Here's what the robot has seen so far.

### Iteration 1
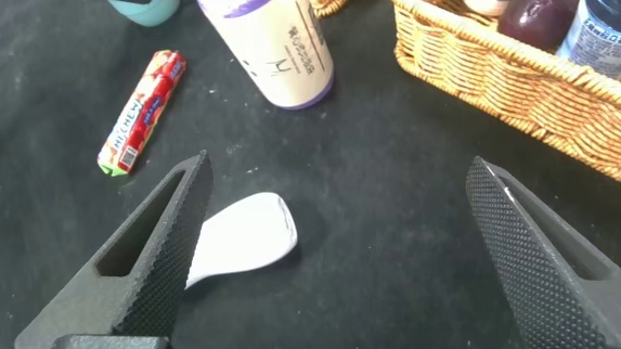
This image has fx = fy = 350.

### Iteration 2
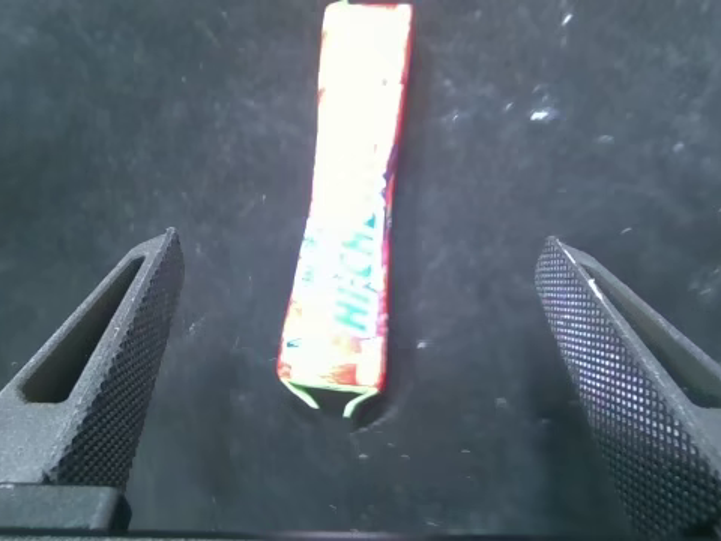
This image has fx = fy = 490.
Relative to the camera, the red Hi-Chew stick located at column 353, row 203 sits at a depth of 0.142 m.
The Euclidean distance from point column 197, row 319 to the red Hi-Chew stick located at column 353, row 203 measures 0.064 m.
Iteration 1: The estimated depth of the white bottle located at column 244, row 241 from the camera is 0.236 m.
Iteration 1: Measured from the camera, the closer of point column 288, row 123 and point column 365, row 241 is point column 365, row 241.
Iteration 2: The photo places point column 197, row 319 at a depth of 0.157 m.
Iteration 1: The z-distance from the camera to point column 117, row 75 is 0.391 m.
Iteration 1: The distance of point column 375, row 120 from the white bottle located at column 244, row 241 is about 0.131 m.
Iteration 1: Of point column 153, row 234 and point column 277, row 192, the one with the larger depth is point column 277, row 192.
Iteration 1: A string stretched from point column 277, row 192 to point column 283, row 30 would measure 0.114 m.
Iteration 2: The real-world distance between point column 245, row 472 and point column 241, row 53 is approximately 0.148 m.
